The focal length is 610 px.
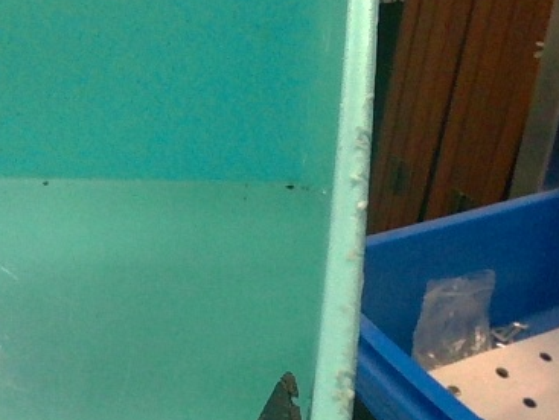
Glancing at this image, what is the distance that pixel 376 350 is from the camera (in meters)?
0.428

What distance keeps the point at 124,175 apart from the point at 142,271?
3.5 centimetres

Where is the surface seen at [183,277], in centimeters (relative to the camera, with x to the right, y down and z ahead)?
(-2.9, 2.0, 18.1)

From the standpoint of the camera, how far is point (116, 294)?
18.0 cm

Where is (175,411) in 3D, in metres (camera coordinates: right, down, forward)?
(-0.028, 0.055, 0.161)

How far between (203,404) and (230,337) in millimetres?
20

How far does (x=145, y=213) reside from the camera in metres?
0.193

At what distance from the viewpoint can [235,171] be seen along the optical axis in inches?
7.57

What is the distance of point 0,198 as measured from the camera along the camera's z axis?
20.0 cm

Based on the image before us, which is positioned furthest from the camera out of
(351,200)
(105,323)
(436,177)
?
(436,177)

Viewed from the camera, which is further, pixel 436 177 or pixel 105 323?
pixel 436 177

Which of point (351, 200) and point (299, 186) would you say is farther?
point (299, 186)

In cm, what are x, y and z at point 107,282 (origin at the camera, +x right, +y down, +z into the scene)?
(-5.2, 2.2, 18.2)

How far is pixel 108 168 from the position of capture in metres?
0.199

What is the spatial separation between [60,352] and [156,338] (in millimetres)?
29

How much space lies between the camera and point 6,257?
0.188 m

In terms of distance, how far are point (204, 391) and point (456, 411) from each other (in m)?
0.257

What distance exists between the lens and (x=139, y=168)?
0.198 metres

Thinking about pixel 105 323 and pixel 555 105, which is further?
pixel 555 105

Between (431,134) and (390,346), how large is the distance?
1.830ft

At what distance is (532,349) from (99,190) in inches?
23.26

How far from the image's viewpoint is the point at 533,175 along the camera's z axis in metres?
0.693

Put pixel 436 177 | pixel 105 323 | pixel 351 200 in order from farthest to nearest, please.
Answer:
pixel 436 177 → pixel 105 323 → pixel 351 200
